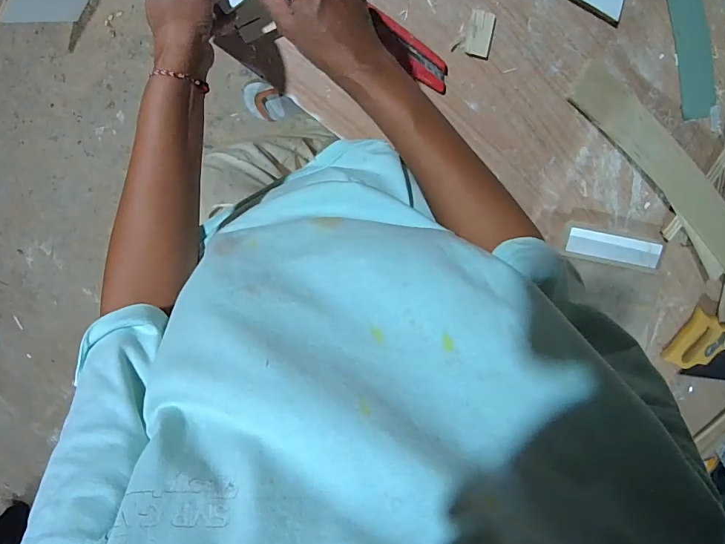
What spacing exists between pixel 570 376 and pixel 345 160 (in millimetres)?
309

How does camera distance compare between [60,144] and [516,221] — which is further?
[60,144]

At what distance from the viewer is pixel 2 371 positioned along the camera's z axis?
1701 mm

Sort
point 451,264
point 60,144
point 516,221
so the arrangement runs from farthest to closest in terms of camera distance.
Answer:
point 60,144 > point 516,221 > point 451,264

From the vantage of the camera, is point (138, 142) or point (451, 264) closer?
point (451, 264)

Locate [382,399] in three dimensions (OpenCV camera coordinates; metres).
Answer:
(0.010, 0.058, 0.205)

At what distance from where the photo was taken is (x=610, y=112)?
0.414 metres

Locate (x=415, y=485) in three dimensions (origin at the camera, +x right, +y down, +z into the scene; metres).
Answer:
(0.025, 0.086, 0.173)

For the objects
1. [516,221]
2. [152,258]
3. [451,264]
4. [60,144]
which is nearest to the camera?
[451,264]

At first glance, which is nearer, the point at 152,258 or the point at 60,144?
the point at 152,258

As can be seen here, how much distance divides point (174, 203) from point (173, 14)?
0.484 feet

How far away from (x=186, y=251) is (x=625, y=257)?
49.6 centimetres

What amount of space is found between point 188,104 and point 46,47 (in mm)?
1252

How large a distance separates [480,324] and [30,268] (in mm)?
1777

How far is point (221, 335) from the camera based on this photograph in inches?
8.75

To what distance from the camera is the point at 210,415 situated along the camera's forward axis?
0.207 metres

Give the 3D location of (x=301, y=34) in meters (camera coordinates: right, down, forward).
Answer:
(-0.036, -0.165, 0.285)

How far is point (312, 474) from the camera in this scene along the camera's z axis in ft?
0.610

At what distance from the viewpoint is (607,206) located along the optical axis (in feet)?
1.614

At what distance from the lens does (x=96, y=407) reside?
20.8cm

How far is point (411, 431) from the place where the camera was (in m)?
0.191

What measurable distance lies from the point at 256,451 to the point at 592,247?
45.4cm

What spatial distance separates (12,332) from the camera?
5.198ft
